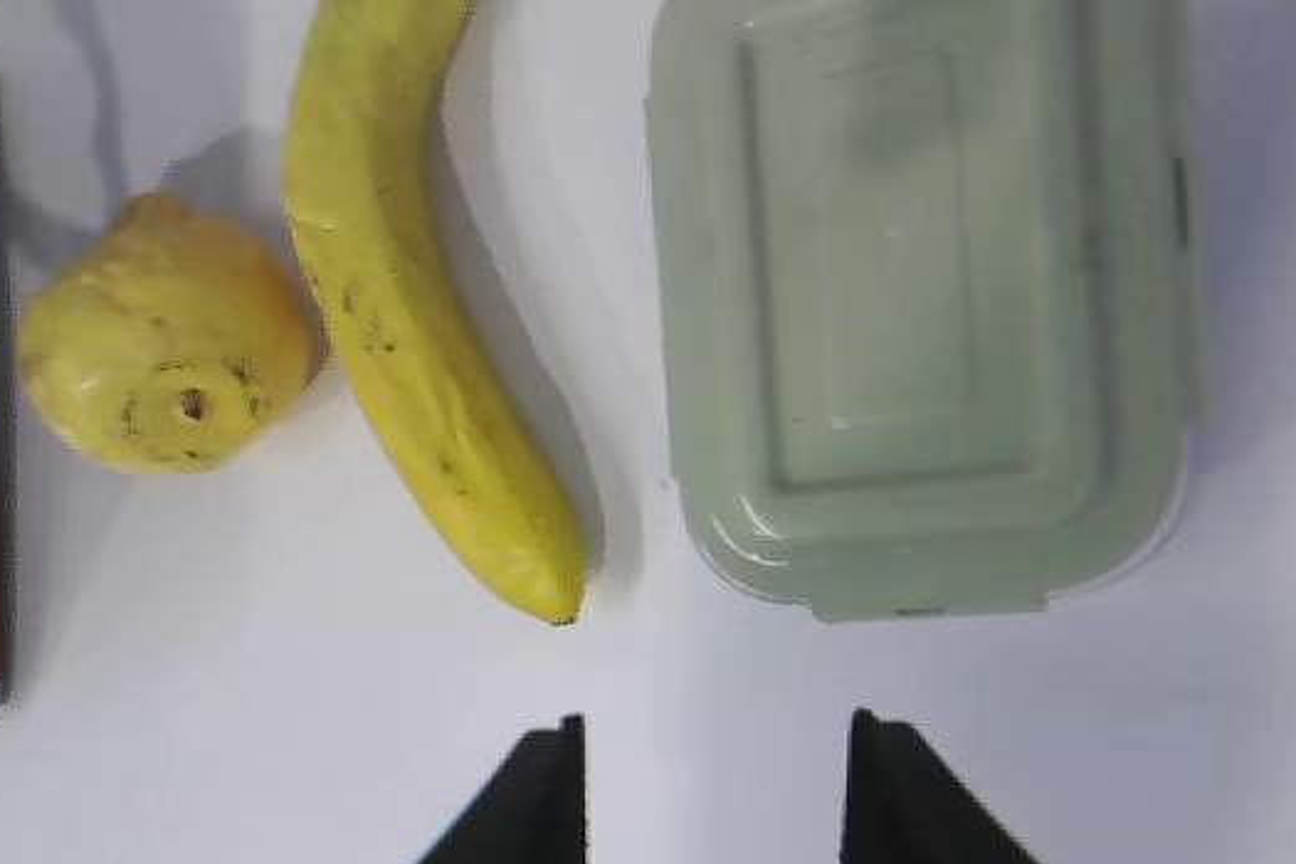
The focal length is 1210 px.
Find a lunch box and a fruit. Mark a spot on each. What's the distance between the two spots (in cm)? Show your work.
Lunch box: at (926, 297), depth: about 23.7 cm
Fruit: at (166, 369), depth: about 31.9 cm
Difference in the image plane: about 18.5 cm
Depth difference = 31.9 - 23.7 = 8.2 cm
Straight-line distance = sqrt(difference in the image plane^2 + depth difference^2) = sqrt(18.5^2 + 8.2^2) = 20.2 cm
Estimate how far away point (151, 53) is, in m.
0.387
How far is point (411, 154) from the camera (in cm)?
32.9
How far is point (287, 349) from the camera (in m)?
0.337
